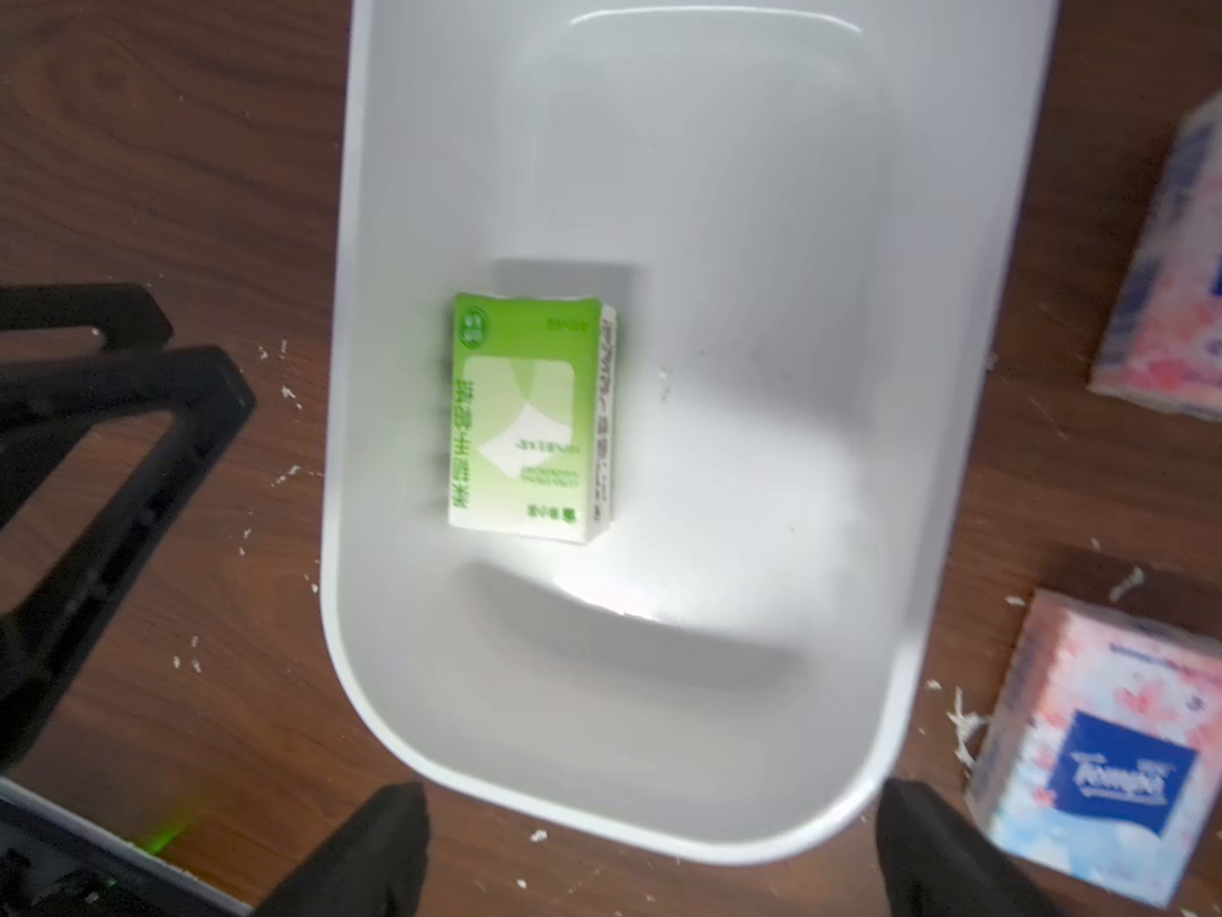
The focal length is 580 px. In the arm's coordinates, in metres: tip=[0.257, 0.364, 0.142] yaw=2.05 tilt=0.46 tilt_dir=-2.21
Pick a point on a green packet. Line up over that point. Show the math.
Green packet: pixel (530, 470)
Spot straight below the gripper: (708, 621)
Error right in the image ≈ -0.058 m
Error up in the image ≈ 0.051 m
Image right, in the arm's axes = (cos(yaw), sin(yaw)) = (cos(2.05), sin(2.05)) = (-0.461, 0.887)
Image up, in the arm's axes = (-sin(yaw), cos(yaw)) = (-0.887, -0.461)
Move = error right · image right + error up · image up = -0.058 · (-0.461, 0.887) + 0.051 · (-0.887, -0.461) = (-0.018, -0.075) m
Goal = tip + move = (0.257, 0.364) + (-0.018, -0.075) = (0.239, 0.289) m
Distance to move = √((-0.018)² + (-0.075)²) = 0.077 m
Lined up before the move (within 0.02 m)? 0.077 ≥ 0.02, so no
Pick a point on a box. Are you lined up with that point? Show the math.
Box: pixel (1126, 703)
Spot straight below the gripper: (708, 621)
Error right in the image ≈ 0.120 m
Error up in the image ≈ -0.009 m
Image right, in the arm's axes = (cos(yaw), sin(yaw)) = (cos(2.05), sin(2.05)) = (-0.461, 0.887)
Image up, in the arm's axes = (-sin(yaw), cos(yaw)) = (-0.887, -0.461)
Move = error right · image right + error up · image up = 0.120 · (-0.461, 0.887) + (-0.009) · (-0.887, -0.461) = (-0.047, 0.111) m
Goal = tip + move = (0.257, 0.364) + (-0.047, 0.111) = (0.210, 0.475) m
Distance to move = √((-0.047)² + 0.111²) = 0.121 m
Lined up (within 0.02 m)? 0.121 ≥ 0.02, so no
